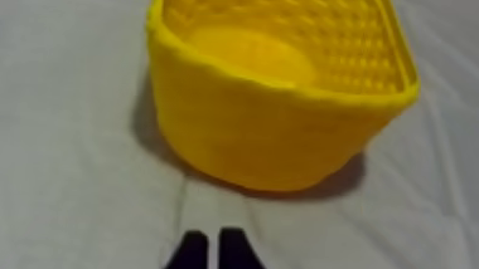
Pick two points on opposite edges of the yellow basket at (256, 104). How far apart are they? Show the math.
Real size: about 15.9 cm
Opposite edges: (149, 10), (391, 119)
Size in the image = sqrt((391 - 149)^2 + (119 - 10)^2) = 265 px
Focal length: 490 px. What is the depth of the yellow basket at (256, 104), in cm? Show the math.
Distance = focal length * real size / size in the image = 490 * 15.9 / 265 = 29.4 cm
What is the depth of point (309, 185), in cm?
34.3
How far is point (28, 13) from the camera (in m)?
0.422
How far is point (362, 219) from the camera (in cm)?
35.0
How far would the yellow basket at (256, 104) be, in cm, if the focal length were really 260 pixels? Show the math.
Distance = focal length * real size / size in the image = 260 * 15.9 / 265 = 15.6 cm
